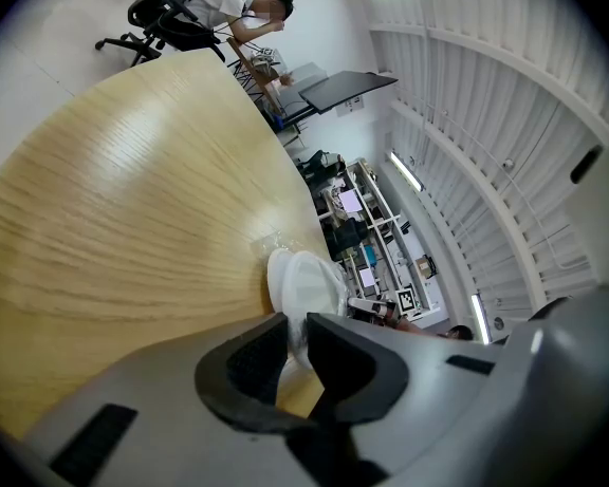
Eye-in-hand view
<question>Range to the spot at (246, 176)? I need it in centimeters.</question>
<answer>About 17.8 cm.</answer>
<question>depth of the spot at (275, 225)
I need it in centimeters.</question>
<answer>About 21.4 cm.</answer>
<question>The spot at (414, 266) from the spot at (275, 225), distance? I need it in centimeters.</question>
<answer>About 332.8 cm.</answer>
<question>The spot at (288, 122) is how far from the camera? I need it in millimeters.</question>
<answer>About 1503 mm.</answer>
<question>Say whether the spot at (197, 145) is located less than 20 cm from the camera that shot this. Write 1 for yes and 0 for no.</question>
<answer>1</answer>
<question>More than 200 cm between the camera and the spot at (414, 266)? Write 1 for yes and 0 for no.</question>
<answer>1</answer>
